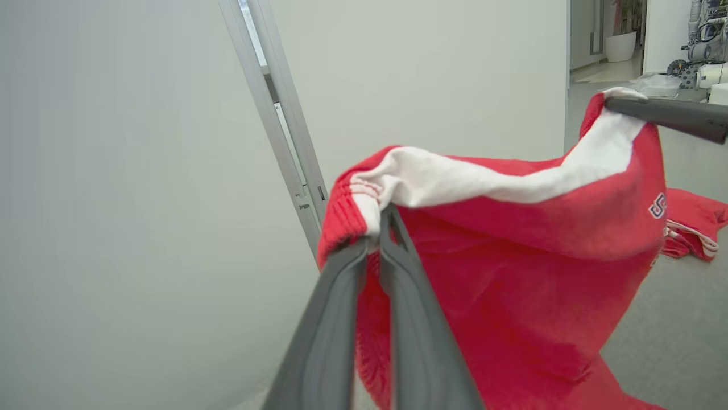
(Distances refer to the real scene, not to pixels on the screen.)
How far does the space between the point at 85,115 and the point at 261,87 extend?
270 millimetres

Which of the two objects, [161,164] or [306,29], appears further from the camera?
[306,29]

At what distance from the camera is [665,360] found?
260mm

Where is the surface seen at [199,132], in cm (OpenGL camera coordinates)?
(-28.9, 11.0, -48.1)

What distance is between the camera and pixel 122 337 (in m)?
0.486

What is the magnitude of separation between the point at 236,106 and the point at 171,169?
0.157 metres

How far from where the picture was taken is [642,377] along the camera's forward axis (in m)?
0.253

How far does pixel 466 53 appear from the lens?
0.713m

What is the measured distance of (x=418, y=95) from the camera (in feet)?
2.214

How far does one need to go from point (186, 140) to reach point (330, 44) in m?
0.327

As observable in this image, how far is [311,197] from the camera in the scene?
2.004ft

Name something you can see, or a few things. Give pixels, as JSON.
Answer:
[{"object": "white band", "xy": [484, 181]}]

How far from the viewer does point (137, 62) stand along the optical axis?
0.417m

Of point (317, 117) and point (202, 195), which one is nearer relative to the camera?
point (202, 195)

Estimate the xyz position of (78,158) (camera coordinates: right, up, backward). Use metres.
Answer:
(-0.439, 0.057, -0.406)

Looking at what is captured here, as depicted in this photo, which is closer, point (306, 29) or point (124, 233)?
point (124, 233)

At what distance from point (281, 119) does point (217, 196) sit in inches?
7.53

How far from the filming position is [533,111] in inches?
35.45
